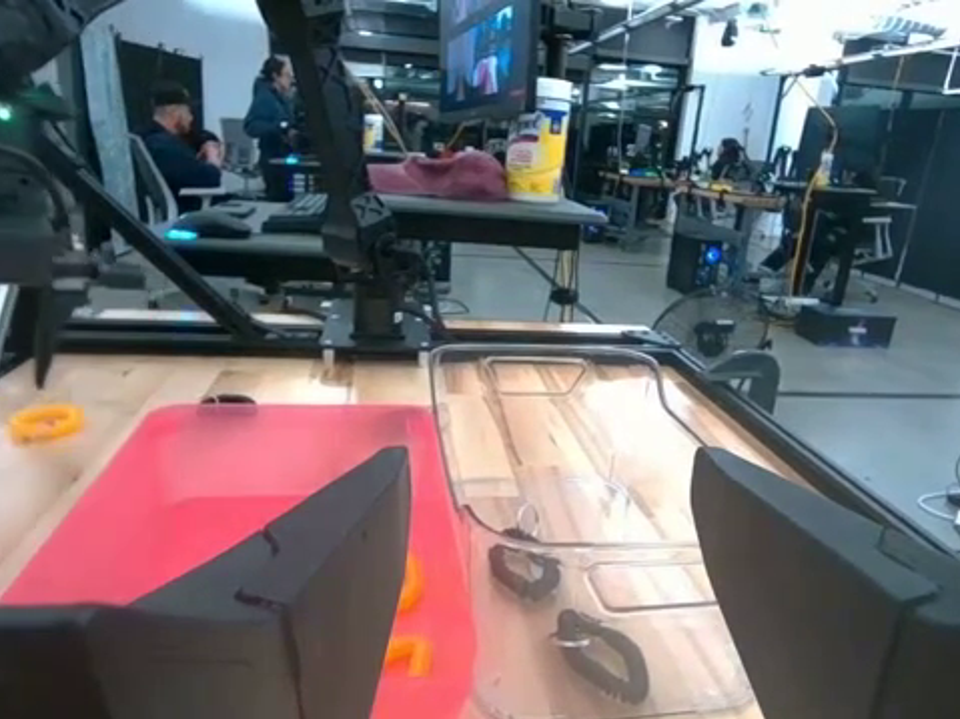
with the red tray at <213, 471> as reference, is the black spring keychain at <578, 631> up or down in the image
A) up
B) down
B) down
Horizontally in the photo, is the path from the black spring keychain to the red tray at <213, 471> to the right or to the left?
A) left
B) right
A) left
